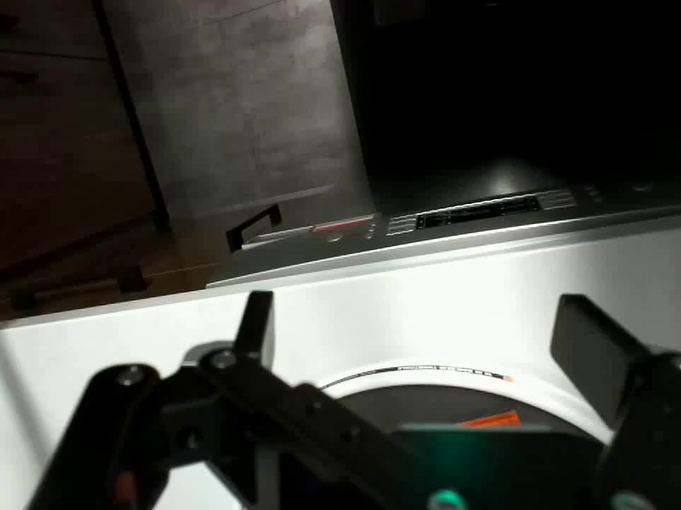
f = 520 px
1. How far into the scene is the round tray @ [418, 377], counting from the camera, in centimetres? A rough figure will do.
It's 47 centimetres away.
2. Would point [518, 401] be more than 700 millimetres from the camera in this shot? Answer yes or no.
no
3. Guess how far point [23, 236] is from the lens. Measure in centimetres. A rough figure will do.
Maybe 102 centimetres.
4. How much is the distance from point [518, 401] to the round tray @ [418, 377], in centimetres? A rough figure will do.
It's about 9 centimetres.
